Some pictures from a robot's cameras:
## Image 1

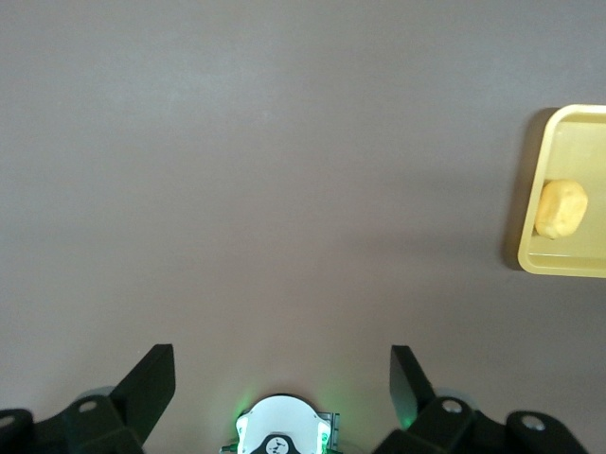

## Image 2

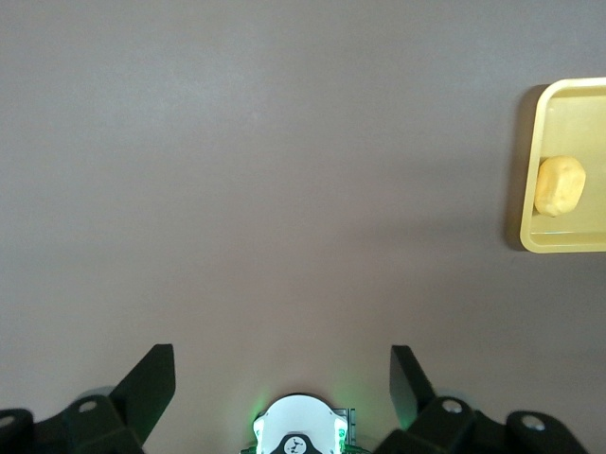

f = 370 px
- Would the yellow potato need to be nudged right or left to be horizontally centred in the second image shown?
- left
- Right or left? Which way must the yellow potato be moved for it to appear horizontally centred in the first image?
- left
